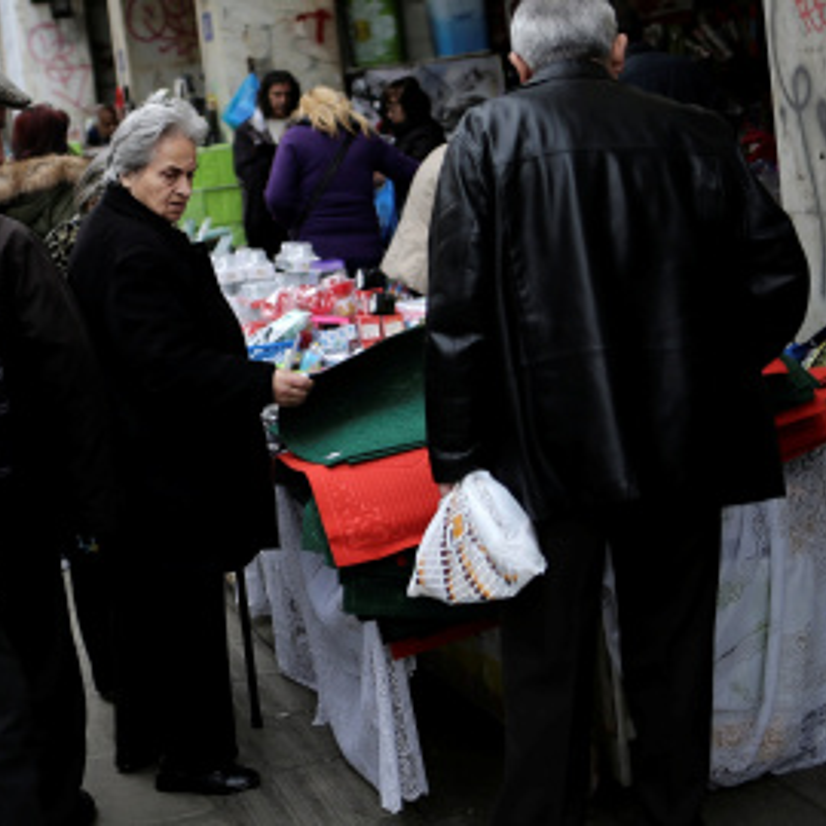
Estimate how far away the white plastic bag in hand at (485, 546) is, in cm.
292.8
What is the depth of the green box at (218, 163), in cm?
910.2
